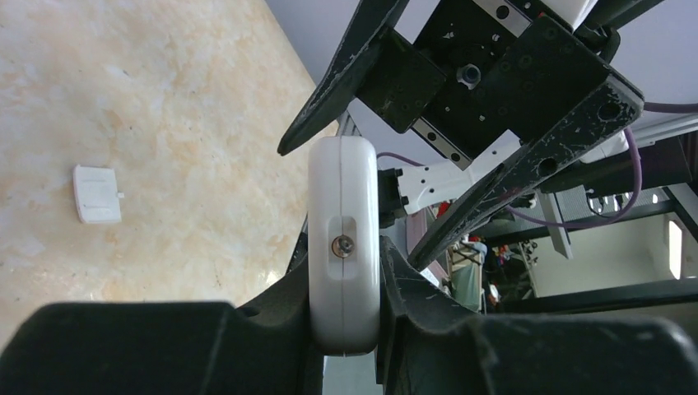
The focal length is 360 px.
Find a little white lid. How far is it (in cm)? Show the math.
Position in the image: (97, 194)
Endpoints: (97, 167), (97, 223)
Size in the image = 223 − 167 = 56 px
Physical size ≈ 4.9 cm
Depth = focal length × physical size / size in the image = 360 × 4.9 / 56 = 31.5 cm
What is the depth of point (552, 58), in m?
0.165
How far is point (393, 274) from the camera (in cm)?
10.3
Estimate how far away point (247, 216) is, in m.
0.461
